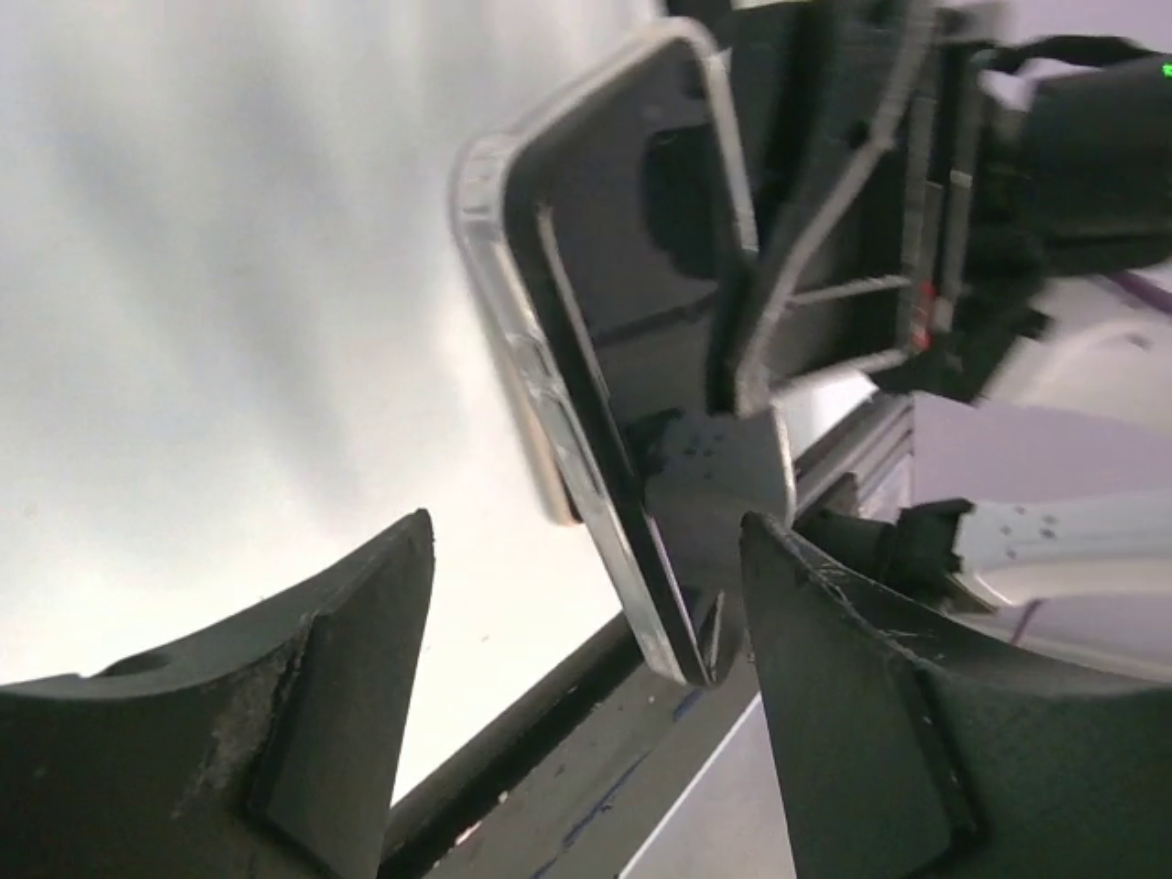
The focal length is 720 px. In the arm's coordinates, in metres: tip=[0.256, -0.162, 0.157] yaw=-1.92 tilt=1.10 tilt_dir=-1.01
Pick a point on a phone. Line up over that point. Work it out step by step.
Phone: at (605, 224)
Where the gripper would land: (250, 470)
Gap right in the image: about -0.008 m (as if seen from straight overhead; perspective puts the point's pixel right of the landing spot)
Gap up in the image: about 0.059 m
Image right, in the arm's axes = (cos(yaw), sin(yaw)) = (cos(-1.92), sin(-1.92)) = (-0.342, -0.940)
Image up, in the arm's axes = (-sin(yaw), cos(yaw)) = (0.940, -0.342)
Move = gap right * image right + gap up * image up = -0.008 * (-0.342, -0.940) + 0.059 * (0.940, -0.342) = (0.058, -0.013) m
Target = tip + move = (0.256, -0.162) + (0.058, -0.013) = (0.314, -0.175) m
Distance to move = sqrt(0.058^2 + (-0.013)^2) = 0.059 m
Lined up to begin with (within 0.02 m)? 0.059 >= 0.02, so no
